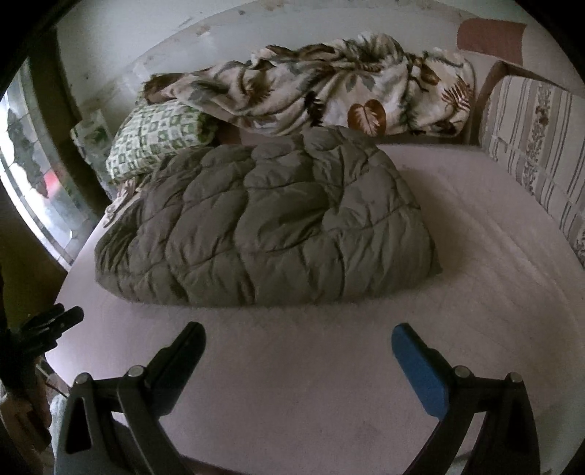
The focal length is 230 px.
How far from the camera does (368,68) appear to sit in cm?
49.3

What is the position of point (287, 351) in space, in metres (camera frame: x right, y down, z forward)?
(-0.011, 0.107, 0.237)

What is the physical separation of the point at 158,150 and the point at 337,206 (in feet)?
2.048

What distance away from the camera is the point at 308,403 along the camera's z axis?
19.5 centimetres

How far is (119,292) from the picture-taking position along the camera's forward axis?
10.86 inches

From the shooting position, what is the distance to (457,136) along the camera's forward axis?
1.506 ft

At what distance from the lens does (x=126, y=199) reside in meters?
0.624

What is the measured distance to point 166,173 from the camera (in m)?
0.342

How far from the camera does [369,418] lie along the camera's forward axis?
0.173 metres

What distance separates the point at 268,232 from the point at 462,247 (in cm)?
28.6

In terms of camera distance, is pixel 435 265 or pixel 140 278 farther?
pixel 140 278

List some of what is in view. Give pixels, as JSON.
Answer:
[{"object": "striped cushion", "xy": [538, 145]}]

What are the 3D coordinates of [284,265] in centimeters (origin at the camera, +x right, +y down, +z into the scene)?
(-1.2, 0.9, 21.9)

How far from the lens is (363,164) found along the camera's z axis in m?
0.295

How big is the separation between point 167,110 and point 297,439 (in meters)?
0.820

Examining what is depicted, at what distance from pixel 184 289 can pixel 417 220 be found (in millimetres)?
275

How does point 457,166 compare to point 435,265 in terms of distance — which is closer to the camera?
point 435,265

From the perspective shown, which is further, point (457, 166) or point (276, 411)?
point (457, 166)
